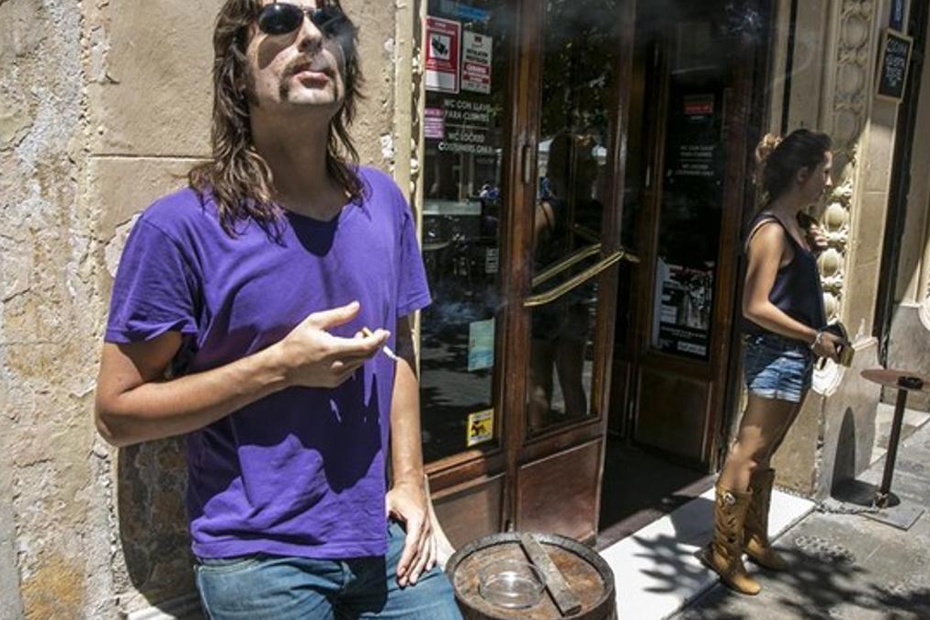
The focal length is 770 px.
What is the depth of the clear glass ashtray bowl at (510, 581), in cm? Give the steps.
Edge pixels: (477, 586), (543, 586)
Actual span ≈ 18.2 cm
Apparent span = 543 - 477 = 66 px
Depth = focal length * actual span / apparent span = 770 * 18.2 / 66 = 212.3 cm
